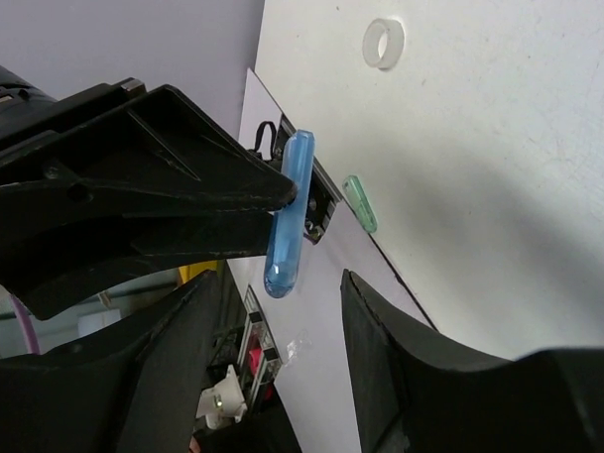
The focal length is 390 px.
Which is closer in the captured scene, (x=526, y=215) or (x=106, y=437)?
(x=106, y=437)

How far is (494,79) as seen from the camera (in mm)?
337

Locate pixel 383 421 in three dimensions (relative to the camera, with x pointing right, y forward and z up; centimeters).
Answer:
(1.7, 7.9, -4.0)

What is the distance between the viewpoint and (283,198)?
155mm

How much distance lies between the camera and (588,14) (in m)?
0.27

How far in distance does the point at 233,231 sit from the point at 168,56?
2.290 ft

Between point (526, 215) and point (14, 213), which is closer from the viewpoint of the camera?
point (14, 213)

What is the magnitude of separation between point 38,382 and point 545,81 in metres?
0.36

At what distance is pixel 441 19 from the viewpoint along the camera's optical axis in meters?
0.38

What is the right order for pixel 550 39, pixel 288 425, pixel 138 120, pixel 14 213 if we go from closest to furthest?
1. pixel 14 213
2. pixel 138 120
3. pixel 550 39
4. pixel 288 425

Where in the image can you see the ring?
[382,42]

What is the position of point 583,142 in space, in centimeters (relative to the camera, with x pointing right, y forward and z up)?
(20.4, 28.2, 6.1)

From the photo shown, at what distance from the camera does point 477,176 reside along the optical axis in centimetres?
36.5

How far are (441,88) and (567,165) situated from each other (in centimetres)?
14.5

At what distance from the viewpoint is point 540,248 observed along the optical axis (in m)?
0.32

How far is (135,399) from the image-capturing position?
7.0cm

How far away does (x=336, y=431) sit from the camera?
2.308 feet

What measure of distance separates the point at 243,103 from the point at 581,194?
2.408ft
